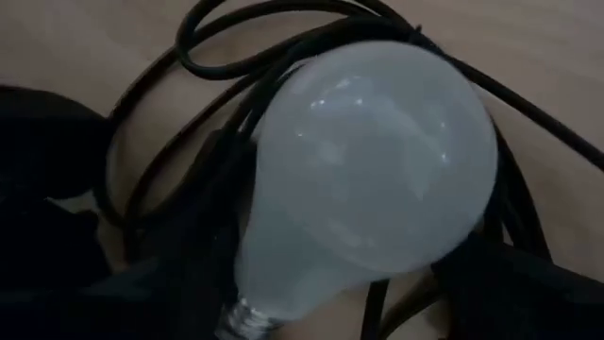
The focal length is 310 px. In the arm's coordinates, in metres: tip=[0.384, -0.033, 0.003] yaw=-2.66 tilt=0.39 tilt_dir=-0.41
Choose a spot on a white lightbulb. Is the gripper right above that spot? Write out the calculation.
White lightbulb: at (368, 170)
Going straight down, the gripper lands at: (338, 217)
Error right in the image ≈ 0.014 m
Error up in the image ≈ 0.022 m
Image right, in the arm's axes = (cos(yaw), sin(yaw)) = (cos(-2.66), sin(-2.66)) = (-0.886, -0.463)
Image up, in the arm's axes = (-sin(yaw), cos(yaw)) = (0.463, -0.886)
Move = error right × image right + error up × image up = 0.014 × (-0.886, -0.463) + 0.022 × (0.463, -0.886) = (-0.002, -0.026) m
Target = tip + move = (0.384, -0.033) + (-0.002, -0.026) = (0.382, -0.059) m
Length of the move = √((-0.002)² + (-0.026)²) = 0.026 m
Lined up (within 0.02 m)? 0.026 ≥ 0.02, so no
